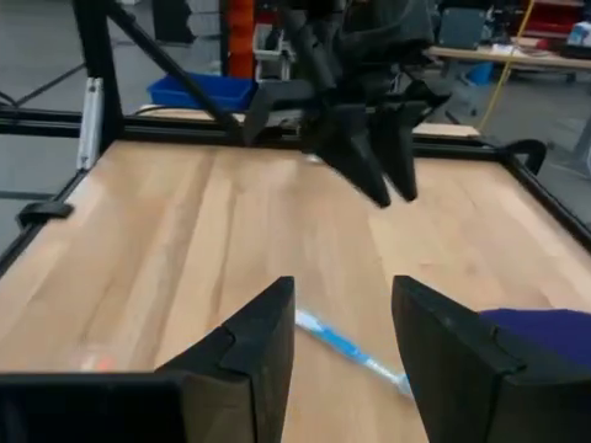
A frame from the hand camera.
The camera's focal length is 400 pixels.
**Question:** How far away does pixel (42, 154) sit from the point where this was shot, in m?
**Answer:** 2.44 m

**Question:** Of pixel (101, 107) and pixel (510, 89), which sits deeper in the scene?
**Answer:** pixel (510, 89)

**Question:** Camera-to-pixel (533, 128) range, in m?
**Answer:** 3.25 m

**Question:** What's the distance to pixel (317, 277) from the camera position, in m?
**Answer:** 0.46 m

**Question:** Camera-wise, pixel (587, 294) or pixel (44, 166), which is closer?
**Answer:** pixel (587, 294)

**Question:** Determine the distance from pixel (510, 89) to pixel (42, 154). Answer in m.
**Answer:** 4.35 m

